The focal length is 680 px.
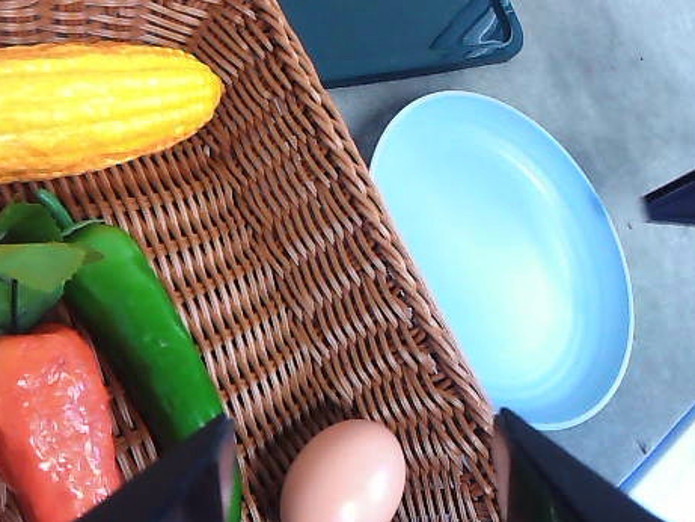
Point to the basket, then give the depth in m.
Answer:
(326, 160), 0.296 m

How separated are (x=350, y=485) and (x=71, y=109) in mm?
169

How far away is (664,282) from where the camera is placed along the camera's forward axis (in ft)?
1.659

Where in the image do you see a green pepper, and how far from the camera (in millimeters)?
[145,332], 243 millimeters

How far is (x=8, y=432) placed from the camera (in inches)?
8.08

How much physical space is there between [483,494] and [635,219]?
308mm

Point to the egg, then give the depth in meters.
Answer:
(341, 488), 0.260 meters

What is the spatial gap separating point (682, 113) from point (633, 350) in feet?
0.879

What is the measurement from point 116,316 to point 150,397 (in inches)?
1.22

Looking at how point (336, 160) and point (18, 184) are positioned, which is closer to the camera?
point (18, 184)

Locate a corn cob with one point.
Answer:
(38, 113)

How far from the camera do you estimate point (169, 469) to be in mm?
102

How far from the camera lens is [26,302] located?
0.703 ft

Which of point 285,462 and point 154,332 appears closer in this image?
point 154,332

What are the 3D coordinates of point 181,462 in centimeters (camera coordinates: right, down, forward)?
(-2.5, 3.0, 10.4)

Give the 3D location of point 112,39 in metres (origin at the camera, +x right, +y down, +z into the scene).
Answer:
(-0.097, -0.092, 0.290)

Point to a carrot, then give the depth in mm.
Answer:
(38, 423), 209 mm

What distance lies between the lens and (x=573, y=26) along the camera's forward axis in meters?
0.561

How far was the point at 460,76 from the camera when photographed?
18.14 inches

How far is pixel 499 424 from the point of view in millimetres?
119

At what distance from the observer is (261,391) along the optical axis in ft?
0.973

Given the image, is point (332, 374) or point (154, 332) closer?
point (154, 332)
